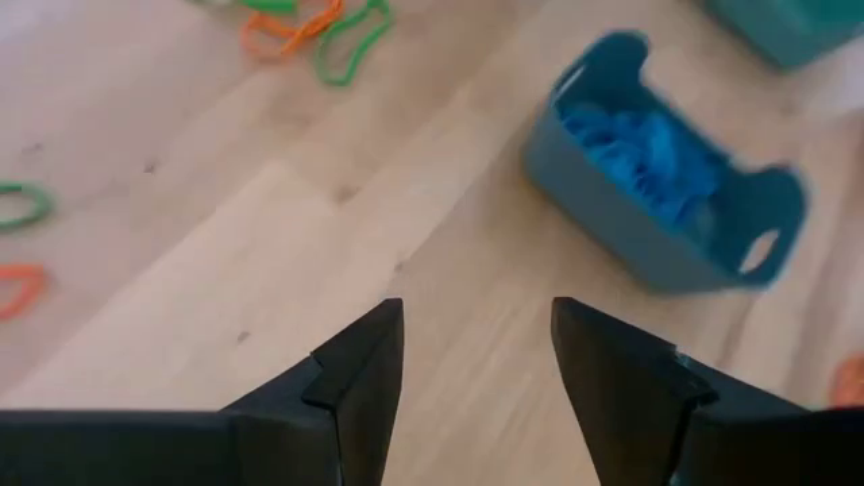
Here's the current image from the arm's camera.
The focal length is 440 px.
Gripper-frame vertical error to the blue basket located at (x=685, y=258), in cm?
Down: 2.6 centimeters
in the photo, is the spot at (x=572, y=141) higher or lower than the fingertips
Higher
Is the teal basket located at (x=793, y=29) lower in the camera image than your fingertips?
No
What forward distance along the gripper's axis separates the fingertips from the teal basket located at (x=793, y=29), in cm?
~28.9 centimeters
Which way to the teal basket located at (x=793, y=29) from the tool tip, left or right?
Right
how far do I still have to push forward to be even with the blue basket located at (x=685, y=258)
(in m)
~0.111 meters
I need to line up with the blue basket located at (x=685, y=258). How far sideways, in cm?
Right: 11.7 centimeters
